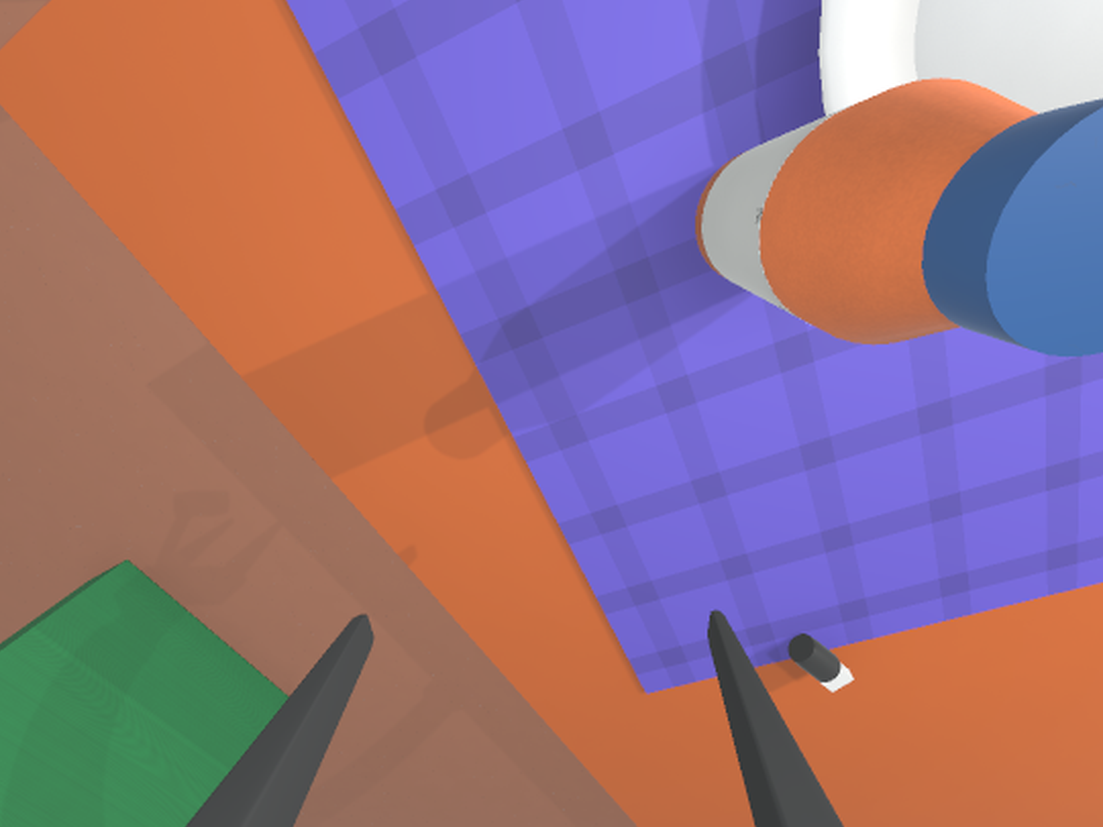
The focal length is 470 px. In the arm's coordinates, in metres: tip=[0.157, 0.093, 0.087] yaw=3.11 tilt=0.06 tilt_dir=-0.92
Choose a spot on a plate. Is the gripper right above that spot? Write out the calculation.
Plate: at (1032, 17)
Where the gripper would land: (577, 390)
Error right in the picture ≈ 0.156 m
Error up in the picture ≈ 0.136 m
Picture right, in the arm's axes = (cos(yaw), sin(yaw)) = (cos(3.11), sin(3.11)) = (-1.000, 0.032)
Picture up, in the arm's axes = (-sin(yaw), cos(yaw)) = (-0.032, -1.000)
Move = error right × picture right + error up × picture up = 0.156 × (-1.000, 0.032) + 0.136 × (-0.032, -1.000) = (-0.160, -0.131) m
New position = tip + move = (0.157, 0.093) + (-0.160, -0.131) = (-0.003, -0.038) m
Distance to move = √((-0.160)² + (-0.131)²) = 0.207 m
Lined up (within 0.02 m)? 0.207 ≥ 0.02, so no
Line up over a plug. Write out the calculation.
Plug: at (818, 663)
Where the gripper would land: (577, 390)
Error right in the picture ≈ 0.137 m
Error up in the picture ≈ -0.159 m
Picture right, in the arm's axes = (cos(yaw), sin(yaw)) = (cos(3.11), sin(3.11)) = (-1.000, 0.032)
Picture up, in the arm's axes = (-sin(yaw), cos(yaw)) = (-0.032, -1.000)
Move = error right × picture right + error up × picture up = 0.137 × (-1.000, 0.032) + (-0.159) × (-0.032, -1.000) = (-0.132, 0.163) m
New position = tip + move = (0.157, 0.093) + (-0.132, 0.163) = (0.025, 0.256) m
Distance to move = √((-0.132)² + 0.163²) = 0.210 m
Lined up to begin with (within 0.02 m)? 0.210 ≥ 0.02, so no
